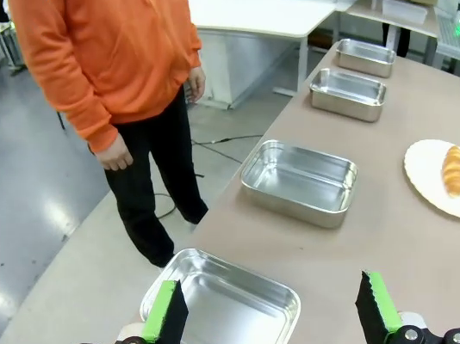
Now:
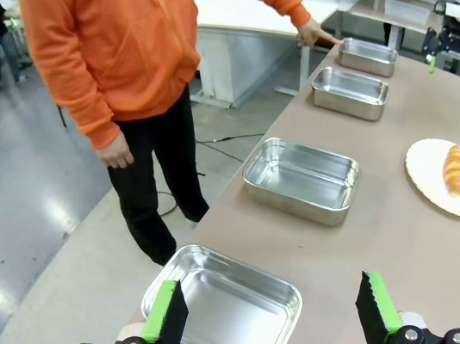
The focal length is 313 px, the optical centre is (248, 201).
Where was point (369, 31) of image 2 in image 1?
[367, 31]
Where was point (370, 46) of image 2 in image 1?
[368, 47]
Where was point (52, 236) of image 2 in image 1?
[51, 239]
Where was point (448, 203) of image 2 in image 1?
[447, 204]
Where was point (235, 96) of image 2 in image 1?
[233, 97]
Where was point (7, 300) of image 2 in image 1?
[7, 302]
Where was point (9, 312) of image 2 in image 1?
[8, 315]
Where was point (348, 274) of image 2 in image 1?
[347, 276]
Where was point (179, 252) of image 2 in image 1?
[178, 256]
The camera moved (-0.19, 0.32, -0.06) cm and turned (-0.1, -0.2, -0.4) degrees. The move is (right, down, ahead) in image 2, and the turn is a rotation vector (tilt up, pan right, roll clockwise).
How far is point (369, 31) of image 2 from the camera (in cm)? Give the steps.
Same point in image 1: (367, 31)
Lens distortion: too large to triangulate
Depth by eye ≈ 279.8 cm
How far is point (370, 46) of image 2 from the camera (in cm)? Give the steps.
Same point in image 1: (368, 47)
Lens distortion: too large to triangulate
Depth by eye ≈ 87.6 cm
